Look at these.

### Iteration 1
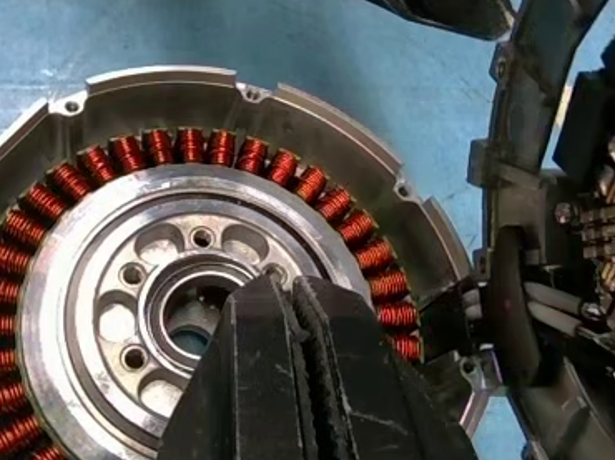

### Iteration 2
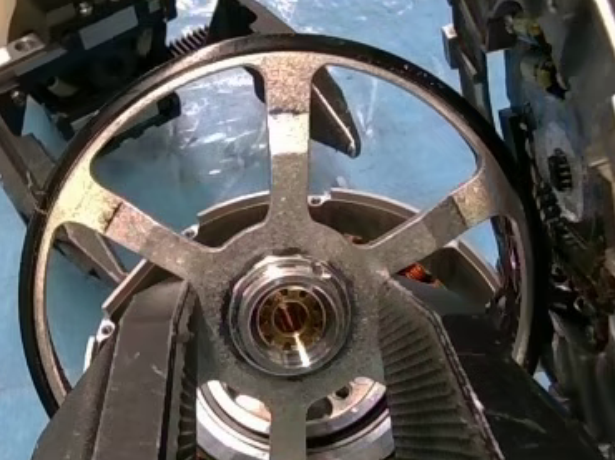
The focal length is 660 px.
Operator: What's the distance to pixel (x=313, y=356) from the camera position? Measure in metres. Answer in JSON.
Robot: {"value_m": 0.101}
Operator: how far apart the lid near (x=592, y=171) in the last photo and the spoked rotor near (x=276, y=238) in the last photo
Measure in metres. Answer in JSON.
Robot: {"value_m": 0.042}
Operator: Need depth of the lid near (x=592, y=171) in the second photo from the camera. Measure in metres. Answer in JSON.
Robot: {"value_m": 0.087}
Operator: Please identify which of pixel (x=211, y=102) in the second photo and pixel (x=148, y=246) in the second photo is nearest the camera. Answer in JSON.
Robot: {"value": "pixel (x=148, y=246) in the second photo"}
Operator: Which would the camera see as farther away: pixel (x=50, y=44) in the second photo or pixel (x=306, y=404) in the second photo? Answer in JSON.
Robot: {"value": "pixel (x=50, y=44) in the second photo"}
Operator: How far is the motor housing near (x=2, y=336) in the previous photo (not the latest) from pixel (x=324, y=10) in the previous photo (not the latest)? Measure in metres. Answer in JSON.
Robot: {"value_m": 0.135}
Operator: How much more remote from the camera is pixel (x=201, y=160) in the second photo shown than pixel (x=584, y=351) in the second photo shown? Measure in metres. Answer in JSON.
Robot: {"value_m": 0.186}
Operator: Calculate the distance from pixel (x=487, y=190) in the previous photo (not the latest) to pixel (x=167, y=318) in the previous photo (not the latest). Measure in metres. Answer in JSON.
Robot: {"value_m": 0.060}
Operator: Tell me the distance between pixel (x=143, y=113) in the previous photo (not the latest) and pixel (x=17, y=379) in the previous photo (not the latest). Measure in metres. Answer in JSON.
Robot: {"value_m": 0.057}
